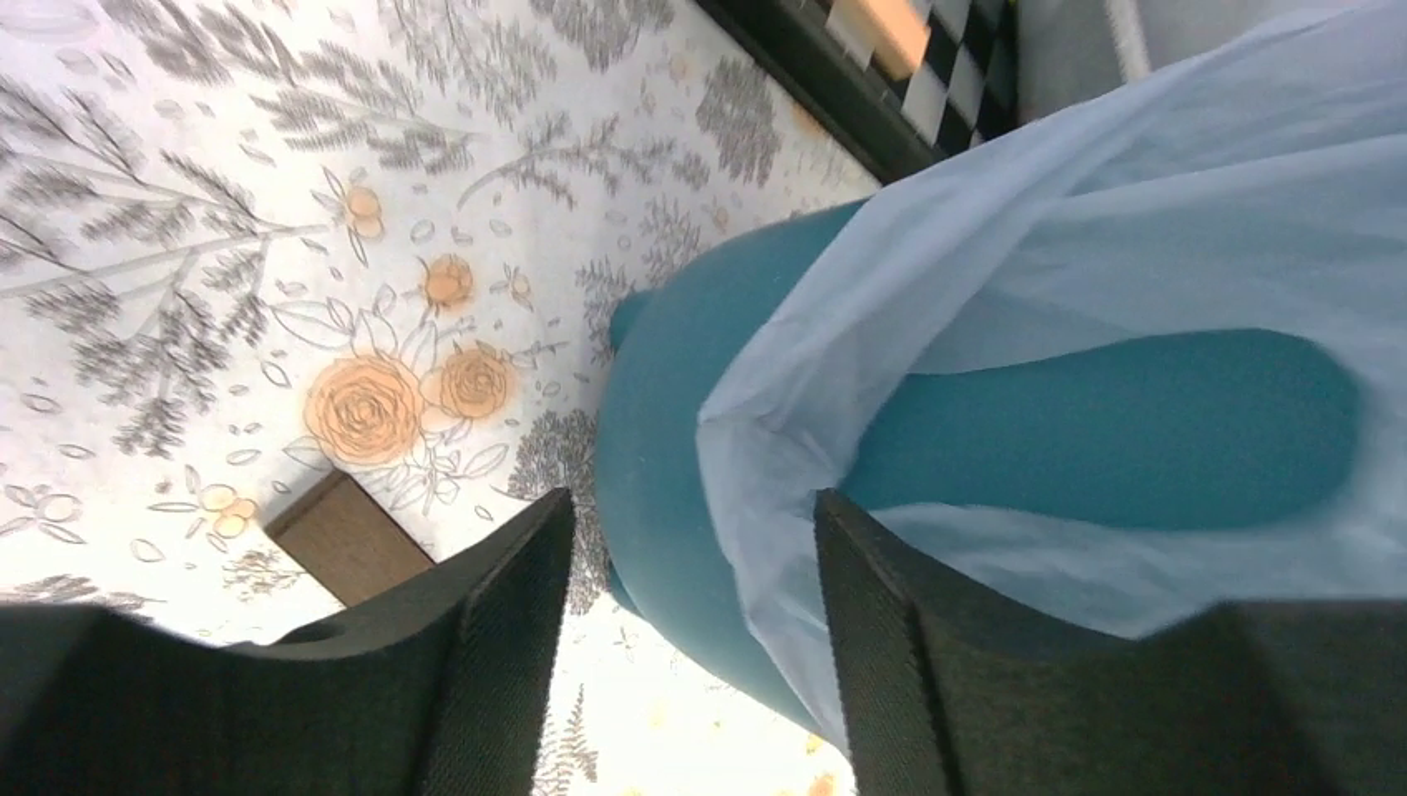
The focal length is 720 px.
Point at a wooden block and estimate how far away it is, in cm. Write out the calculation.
Position in the image: (334, 529)
Edge pixels: (316, 577), (384, 512)
Size in pixels = √((384 - 316)² + (577 - 512)²) = 94 px
Actual size ≈ 3.0 cm
Distance from the camera = focal length · actual size / size in pixels = 720 · 3.0 / 94 = 23.0 cm
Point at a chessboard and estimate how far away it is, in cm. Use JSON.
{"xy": [911, 115], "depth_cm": 39.7}
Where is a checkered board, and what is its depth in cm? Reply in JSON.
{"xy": [954, 100], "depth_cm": 42.6}
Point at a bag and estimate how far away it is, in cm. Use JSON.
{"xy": [1188, 208], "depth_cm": 12.2}
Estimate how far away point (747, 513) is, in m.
0.158
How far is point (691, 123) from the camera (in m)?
0.340
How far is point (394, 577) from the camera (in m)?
0.245
